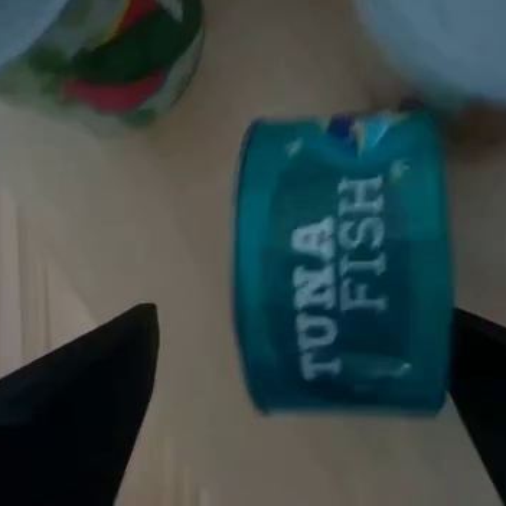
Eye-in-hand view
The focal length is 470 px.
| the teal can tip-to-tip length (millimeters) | 51 |
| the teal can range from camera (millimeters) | 73 |
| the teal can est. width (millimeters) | 34 |
